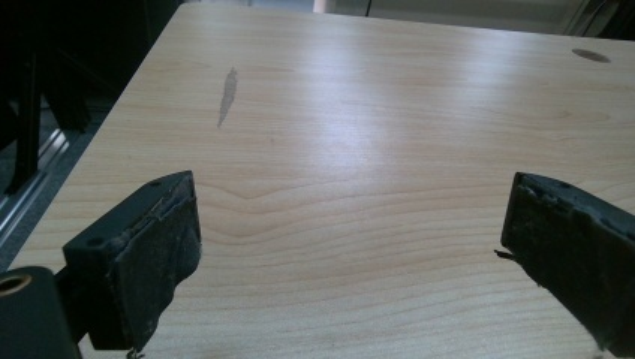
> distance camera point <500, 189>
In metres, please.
0.199 metres
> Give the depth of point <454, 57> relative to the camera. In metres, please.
0.367 metres
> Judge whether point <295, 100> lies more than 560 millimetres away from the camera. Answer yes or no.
no
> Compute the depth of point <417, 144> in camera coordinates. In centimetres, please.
22.5 centimetres
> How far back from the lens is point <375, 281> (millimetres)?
140 millimetres
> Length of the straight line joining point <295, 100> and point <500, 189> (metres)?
0.154 metres
